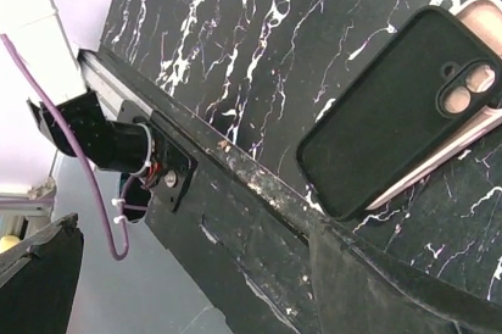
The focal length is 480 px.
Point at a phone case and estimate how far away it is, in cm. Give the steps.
Position in the image: (400, 109)
Edges: (315, 194), (474, 35)
Size in pixels = sqrt((474 - 315)^2 + (194 - 35)^2) = 225 px
Real size ≈ 15.2 cm
Depth = focal length * real size / size in pixels = 480 * 15.2 / 225 = 32.4 cm
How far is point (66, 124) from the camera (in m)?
0.492
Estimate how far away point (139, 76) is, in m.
0.659
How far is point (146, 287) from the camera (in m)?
0.588
